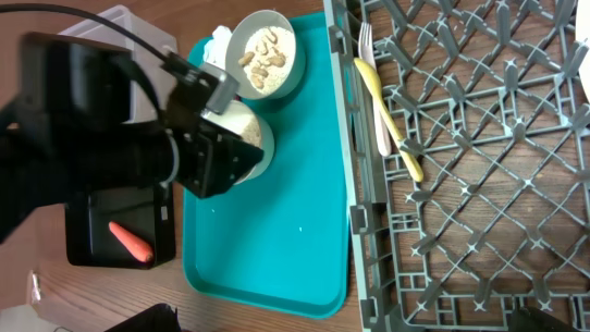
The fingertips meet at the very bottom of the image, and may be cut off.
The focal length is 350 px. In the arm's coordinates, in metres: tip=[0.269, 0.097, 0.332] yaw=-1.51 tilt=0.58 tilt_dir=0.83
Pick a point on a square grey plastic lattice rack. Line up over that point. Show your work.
Square grey plastic lattice rack: pixel (482, 241)
Where the gripper would land: (466, 220)
Gap right in the picture ≈ 0.020 m
Gap up in the picture ≈ -0.016 m
Picture right, in the arm's axes = (cos(yaw), sin(yaw)) = (cos(-1.51), sin(-1.51)) = (0.061, -0.998)
Picture up, in the arm's axes = (-sin(yaw), cos(yaw)) = (0.998, 0.061)
Move = gap right × picture right + gap up × picture up = 0.020 × (0.061, -0.998) + (-0.016) × (0.998, 0.061) = (-0.015, -0.021) m
Target = tip + move = (0.269, 0.097) + (-0.015, -0.021) = (0.254, 0.076) m
Length of the move = √((-0.015)² + (-0.021)²) = 0.026 m
Lined up before the move (within 0.02 m)? 0.026 ≥ 0.02, so no
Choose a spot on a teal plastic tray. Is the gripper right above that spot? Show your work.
Teal plastic tray: pixel (265, 238)
Where the gripper would land: (466, 220)
Gap right in the picture ≈ -0.286 m
Gap up in the picture ≈ -0.042 m
Picture right, in the arm's axes = (cos(yaw), sin(yaw)) = (cos(-1.51), sin(-1.51)) = (0.061, -0.998)
Picture up, in the arm's axes = (-sin(yaw), cos(yaw)) = (0.998, 0.061)
Move = gap right × picture right + gap up × picture up = -0.286 × (0.061, -0.998) + (-0.042) × (0.998, 0.061) = (-0.059, 0.283) m
Target = tip + move = (0.269, 0.097) + (-0.059, 0.283) = (0.210, 0.380) m
Length of the move = √((-0.059)² + 0.283²) = 0.289 m
Lined up (within 0.02 m)? 0.289 ≥ 0.02, so no
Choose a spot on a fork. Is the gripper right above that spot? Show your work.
Fork: pixel (366, 54)
Where the gripper would land: (466, 220)
Gap right in the picture ≈ -0.113 m
Gap up in the picture ≈ 0.193 m
Picture right, in the arm's axes = (cos(yaw), sin(yaw)) = (cos(-1.51), sin(-1.51)) = (0.061, -0.998)
Picture up, in the arm's axes = (-sin(yaw), cos(yaw)) = (0.998, 0.061)
Move = gap right × picture right + gap up × picture up = -0.113 × (0.061, -0.998) + 0.193 × (0.998, 0.061) = (0.186, 0.125) m
Target = tip + move = (0.269, 0.097) + (0.186, 0.125) = (0.455, 0.222) m
Length of the move = √(0.186² + 0.125²) = 0.224 m
Lined up (within 0.02 m)? 0.224 ≥ 0.02, so no
